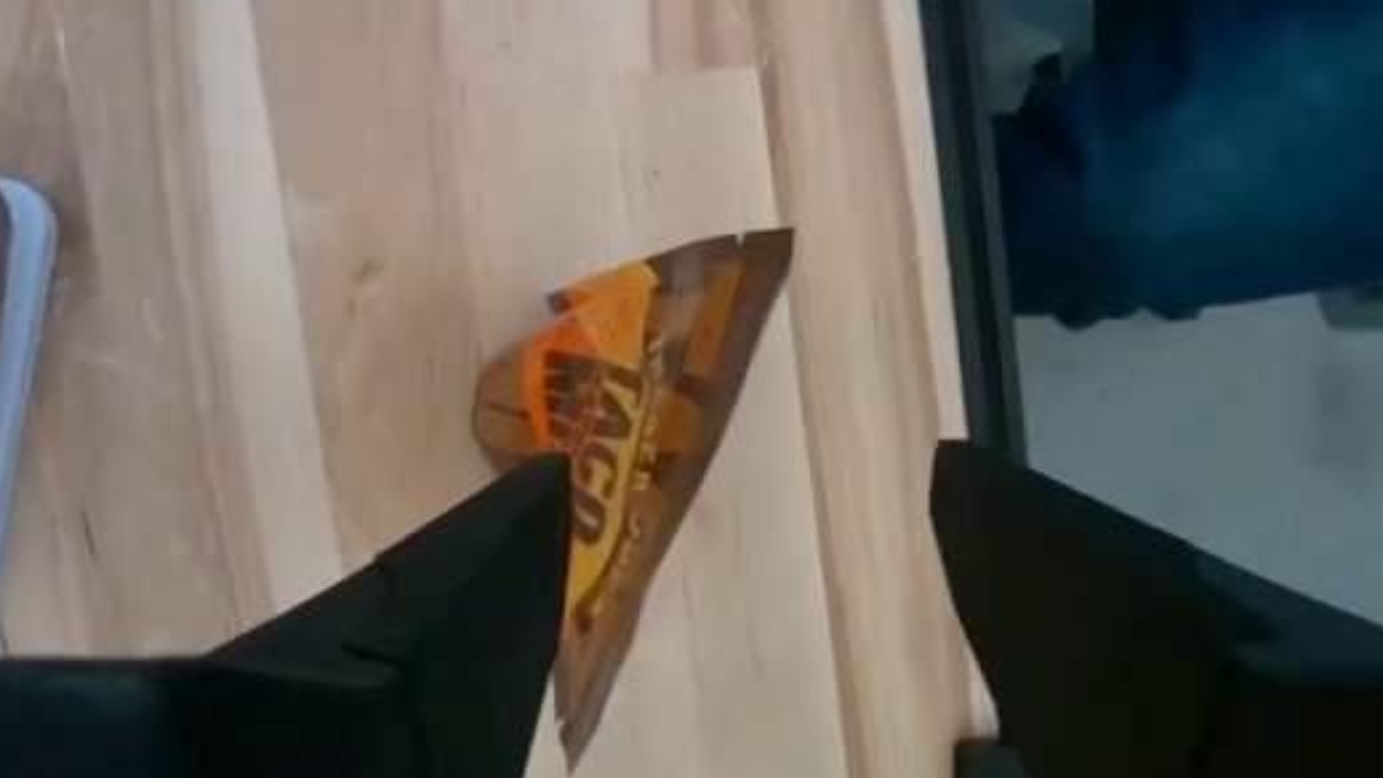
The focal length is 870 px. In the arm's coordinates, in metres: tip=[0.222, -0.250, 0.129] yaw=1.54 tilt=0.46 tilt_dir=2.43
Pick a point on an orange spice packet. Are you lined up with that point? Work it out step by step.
Orange spice packet: pixel (619, 427)
Where the gripper would land: (692, 466)
Error right in the image ≈ -0.004 m
Error up in the image ≈ 0.003 m
Image right, in the arm's axes = (cos(yaw), sin(yaw)) = (cos(1.54), sin(1.54)) = (0.031, 1.000)
Image up, in the arm's axes = (-sin(yaw), cos(yaw)) = (-1.000, 0.031)
Move = error right × image right + error up × image up = -0.004 × (0.031, 1.000) + 0.003 × (-1.000, 0.031) = (-0.003, -0.004) m
Goal = tip + move = (0.222, -0.250) + (-0.003, -0.004) = (0.219, -0.254) m
Length of the move = √((-0.003)² + (-0.004)²) = 0.005 m
Lined up (within 0.02 m)? 0.005 < 0.02, so yes
